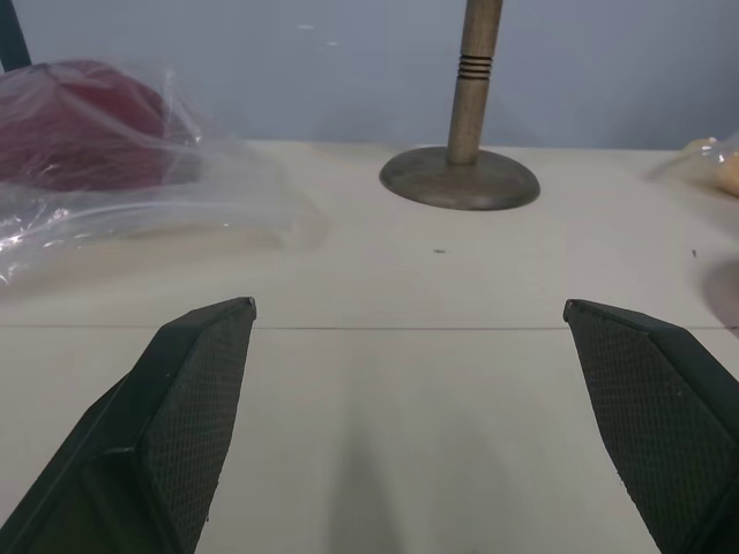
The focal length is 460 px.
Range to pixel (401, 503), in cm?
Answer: 16.2 cm.
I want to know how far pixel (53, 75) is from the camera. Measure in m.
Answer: 0.318 m.
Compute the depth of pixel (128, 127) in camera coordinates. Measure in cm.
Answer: 31.2 cm.
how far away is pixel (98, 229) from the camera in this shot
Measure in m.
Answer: 0.295 m.
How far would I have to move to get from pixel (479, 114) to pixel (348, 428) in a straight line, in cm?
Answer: 34.6 cm.
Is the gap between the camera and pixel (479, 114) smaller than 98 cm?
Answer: Yes.
